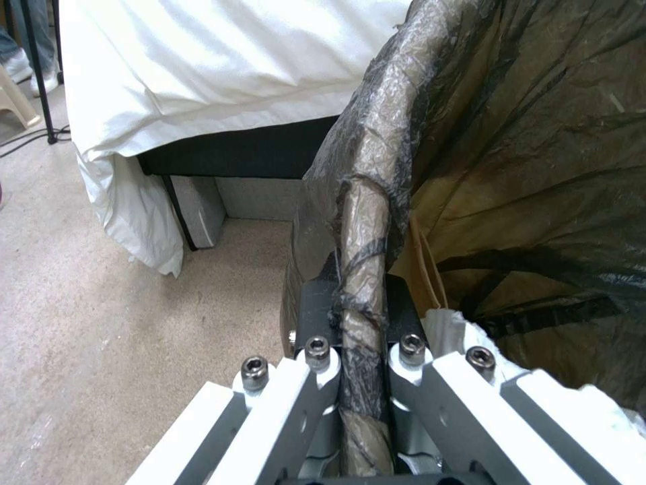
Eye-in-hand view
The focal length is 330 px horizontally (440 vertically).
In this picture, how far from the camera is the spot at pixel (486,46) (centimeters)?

Estimated at 16 cm.

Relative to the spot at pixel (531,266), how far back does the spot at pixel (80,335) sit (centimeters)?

Just about 48 cm.

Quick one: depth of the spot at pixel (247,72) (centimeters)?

I'd say 46 cm.

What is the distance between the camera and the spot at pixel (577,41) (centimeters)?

Its depth is about 16 cm.

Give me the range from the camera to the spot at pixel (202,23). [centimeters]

Roughly 45 cm.

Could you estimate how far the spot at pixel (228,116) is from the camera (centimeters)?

Roughly 53 cm from the viewpoint.

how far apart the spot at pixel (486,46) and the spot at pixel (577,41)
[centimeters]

~5 cm

